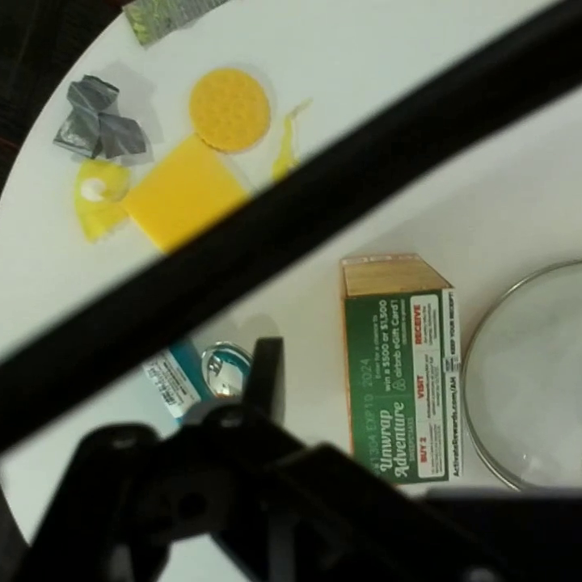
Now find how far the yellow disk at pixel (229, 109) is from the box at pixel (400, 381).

The 3D distance between the box at pixel (400, 381) and the yellow disk at pixel (229, 109) comes to 7.7 inches.

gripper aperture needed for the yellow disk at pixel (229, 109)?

Width-wise, the yellow disk at pixel (229, 109) comes in at 1.9 inches.

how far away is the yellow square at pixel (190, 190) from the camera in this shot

From the lens, the yellow square at pixel (190, 190) is about 14.3 inches away.

